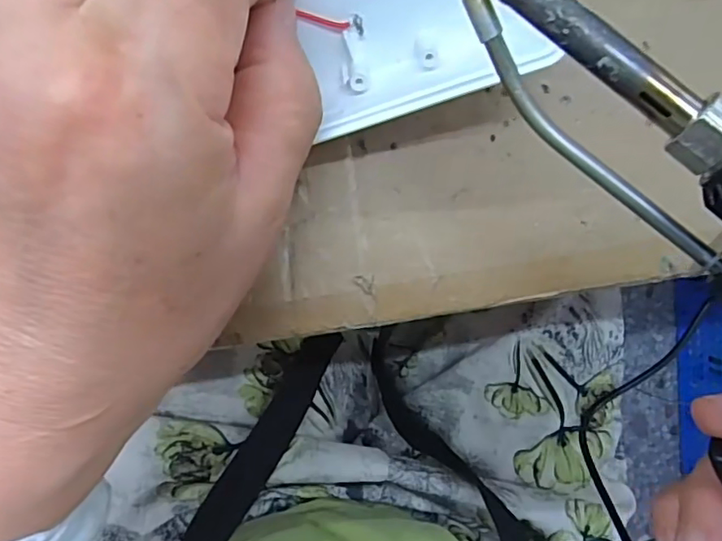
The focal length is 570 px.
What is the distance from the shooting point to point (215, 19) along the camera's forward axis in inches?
4.18

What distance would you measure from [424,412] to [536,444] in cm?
7.8

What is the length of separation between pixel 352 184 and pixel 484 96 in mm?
50

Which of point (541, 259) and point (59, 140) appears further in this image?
point (541, 259)

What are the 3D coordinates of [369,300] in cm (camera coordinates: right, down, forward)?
(0.3, 1.0, 18.2)

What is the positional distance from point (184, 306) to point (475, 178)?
0.10 metres

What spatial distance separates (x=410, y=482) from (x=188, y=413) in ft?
0.46

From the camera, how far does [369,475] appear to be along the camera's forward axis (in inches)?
12.90

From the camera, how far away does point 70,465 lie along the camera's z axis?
0.13 m

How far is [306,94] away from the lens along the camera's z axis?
0.14 meters

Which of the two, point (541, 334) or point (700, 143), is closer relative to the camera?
point (700, 143)

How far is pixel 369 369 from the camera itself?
1.469 feet

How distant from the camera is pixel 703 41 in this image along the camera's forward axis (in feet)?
0.61

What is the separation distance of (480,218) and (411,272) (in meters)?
0.03

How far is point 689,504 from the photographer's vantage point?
0.15 meters

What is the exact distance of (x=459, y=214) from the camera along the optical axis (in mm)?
182

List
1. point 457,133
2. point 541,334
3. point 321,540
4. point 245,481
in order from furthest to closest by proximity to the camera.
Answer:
point 541,334, point 245,481, point 321,540, point 457,133

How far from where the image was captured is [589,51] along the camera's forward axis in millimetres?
105

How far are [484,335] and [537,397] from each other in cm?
5.4

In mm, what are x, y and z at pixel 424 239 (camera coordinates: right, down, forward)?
(20, -9, 182)

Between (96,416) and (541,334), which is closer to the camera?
(96,416)

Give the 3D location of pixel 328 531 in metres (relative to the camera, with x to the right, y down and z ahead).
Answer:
(-0.016, 0.133, 0.284)

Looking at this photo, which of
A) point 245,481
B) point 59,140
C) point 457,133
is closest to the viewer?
point 59,140
